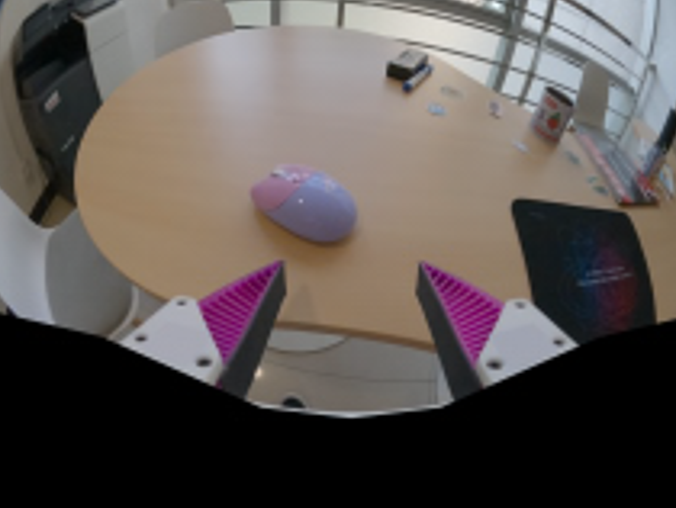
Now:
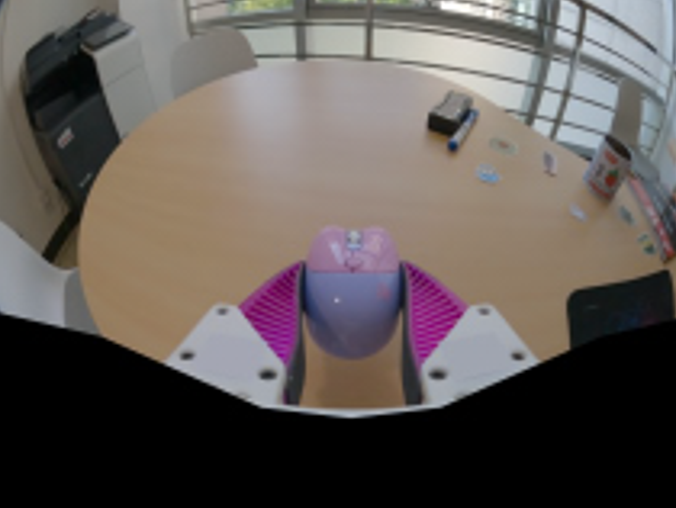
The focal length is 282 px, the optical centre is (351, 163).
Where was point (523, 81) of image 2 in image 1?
[488, 60]
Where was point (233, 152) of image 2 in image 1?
[218, 89]
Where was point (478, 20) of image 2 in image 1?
[449, 2]
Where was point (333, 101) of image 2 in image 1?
[305, 55]
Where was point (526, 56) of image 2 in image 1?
[493, 36]
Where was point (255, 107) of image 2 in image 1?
[237, 58]
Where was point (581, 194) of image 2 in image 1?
[525, 135]
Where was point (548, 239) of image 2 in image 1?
[490, 160]
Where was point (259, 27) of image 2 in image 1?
[236, 0]
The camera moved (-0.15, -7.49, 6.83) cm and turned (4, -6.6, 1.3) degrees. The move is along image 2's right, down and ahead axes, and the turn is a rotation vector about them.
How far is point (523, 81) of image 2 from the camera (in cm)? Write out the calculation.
Match in image 1: (488, 60)
Lens distortion: too large to triangulate
Depth ≈ 146.0 cm
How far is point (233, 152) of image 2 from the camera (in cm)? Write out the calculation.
Match in image 1: (218, 89)
Lens distortion: too large to triangulate
Depth ≈ 40.0 cm
